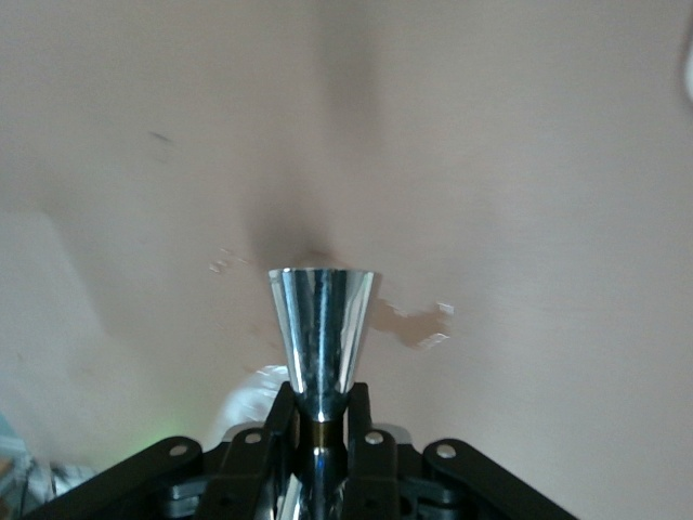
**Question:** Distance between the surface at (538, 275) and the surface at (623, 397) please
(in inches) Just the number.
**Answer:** 6.0

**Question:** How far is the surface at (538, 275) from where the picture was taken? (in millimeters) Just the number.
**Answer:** 340

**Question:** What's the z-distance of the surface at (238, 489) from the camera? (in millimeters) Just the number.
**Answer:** 89

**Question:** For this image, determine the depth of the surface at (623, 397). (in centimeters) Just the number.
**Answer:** 37.8

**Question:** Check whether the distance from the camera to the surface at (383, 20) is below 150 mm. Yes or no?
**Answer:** No.

